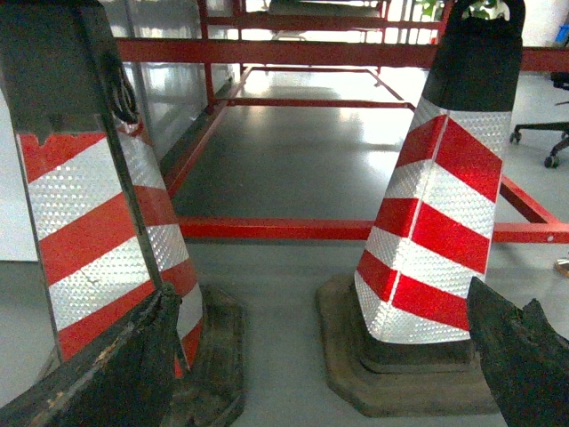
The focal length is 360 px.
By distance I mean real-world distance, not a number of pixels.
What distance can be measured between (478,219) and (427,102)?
197 mm

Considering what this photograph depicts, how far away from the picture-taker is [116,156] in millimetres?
407

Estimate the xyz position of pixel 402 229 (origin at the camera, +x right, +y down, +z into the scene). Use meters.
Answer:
(0.178, 0.012, 0.582)

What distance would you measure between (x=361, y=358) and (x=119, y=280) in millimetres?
468

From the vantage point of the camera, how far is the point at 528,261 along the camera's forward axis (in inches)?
40.67

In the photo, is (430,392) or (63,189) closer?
(63,189)

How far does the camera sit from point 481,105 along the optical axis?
489 millimetres

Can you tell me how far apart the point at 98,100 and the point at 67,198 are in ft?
0.397

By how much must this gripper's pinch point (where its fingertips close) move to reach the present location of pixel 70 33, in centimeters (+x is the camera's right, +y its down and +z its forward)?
(-22.4, -20.8, 25.0)

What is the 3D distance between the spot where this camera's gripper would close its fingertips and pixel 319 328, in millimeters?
738

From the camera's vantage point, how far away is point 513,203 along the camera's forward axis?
1.112 metres

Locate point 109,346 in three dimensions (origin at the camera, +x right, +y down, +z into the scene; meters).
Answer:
(-0.041, 0.028, 0.082)

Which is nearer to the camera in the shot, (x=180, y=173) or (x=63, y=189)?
(x=63, y=189)

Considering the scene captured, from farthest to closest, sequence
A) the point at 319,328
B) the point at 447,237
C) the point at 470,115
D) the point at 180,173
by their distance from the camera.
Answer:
the point at 180,173 → the point at 319,328 → the point at 447,237 → the point at 470,115

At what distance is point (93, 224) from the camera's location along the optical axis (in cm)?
43.1

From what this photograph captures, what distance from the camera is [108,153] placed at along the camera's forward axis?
40.2cm

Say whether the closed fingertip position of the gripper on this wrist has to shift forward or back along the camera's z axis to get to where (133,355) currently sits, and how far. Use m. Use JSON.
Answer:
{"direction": "back", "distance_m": 0.027}

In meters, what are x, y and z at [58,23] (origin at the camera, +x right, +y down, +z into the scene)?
(-0.224, -0.192, 0.345)

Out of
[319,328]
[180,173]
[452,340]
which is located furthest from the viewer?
[180,173]

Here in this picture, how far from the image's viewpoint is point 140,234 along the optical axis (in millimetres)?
454

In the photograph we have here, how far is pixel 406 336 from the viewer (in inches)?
25.46

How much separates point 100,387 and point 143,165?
0.455 metres

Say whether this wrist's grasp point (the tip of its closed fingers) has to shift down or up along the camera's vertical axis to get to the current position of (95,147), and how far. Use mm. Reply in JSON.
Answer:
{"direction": "up", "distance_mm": 106}

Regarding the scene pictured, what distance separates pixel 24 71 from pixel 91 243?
0.195 meters

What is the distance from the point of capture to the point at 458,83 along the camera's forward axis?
47.9 centimetres

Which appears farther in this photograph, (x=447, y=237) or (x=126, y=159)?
(x=447, y=237)

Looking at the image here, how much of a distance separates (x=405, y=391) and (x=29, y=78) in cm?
71.5
